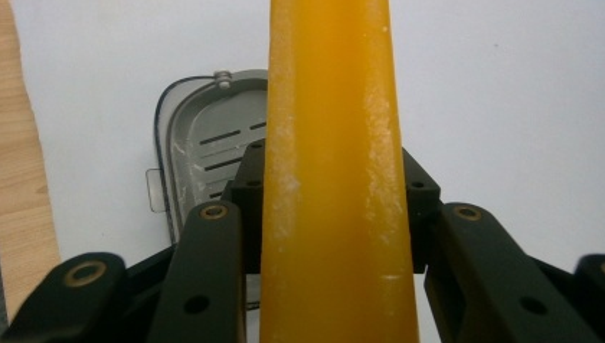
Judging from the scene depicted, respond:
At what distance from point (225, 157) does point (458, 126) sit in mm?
182

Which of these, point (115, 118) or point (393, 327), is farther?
point (115, 118)

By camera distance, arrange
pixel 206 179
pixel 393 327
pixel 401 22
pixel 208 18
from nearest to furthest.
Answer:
pixel 393 327, pixel 206 179, pixel 208 18, pixel 401 22

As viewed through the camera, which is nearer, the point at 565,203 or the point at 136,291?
the point at 136,291

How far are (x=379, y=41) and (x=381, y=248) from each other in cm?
5.4

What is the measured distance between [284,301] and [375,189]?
1.29 inches

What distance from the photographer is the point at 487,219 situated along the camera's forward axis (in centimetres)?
7.6

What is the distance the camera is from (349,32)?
3.26 inches

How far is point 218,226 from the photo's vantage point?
0.243ft

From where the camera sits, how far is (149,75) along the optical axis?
21.6 centimetres

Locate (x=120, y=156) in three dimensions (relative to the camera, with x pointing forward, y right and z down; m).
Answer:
(0.201, -0.118, -0.010)

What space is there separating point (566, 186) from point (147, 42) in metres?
0.339

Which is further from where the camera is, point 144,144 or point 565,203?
point 565,203

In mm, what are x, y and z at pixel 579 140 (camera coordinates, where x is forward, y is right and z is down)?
(260, 232, -26)

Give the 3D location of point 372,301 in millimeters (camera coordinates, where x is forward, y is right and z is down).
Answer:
(67, 15, 28)

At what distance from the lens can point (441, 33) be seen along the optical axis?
26.5 centimetres

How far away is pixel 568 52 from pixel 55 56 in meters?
0.416

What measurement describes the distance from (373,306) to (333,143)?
0.038 metres

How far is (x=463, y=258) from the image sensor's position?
64 mm

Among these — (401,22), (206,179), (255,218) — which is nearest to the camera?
(255,218)

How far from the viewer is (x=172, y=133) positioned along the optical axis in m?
0.176

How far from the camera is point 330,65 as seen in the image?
8.1 cm

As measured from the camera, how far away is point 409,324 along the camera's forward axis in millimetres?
67
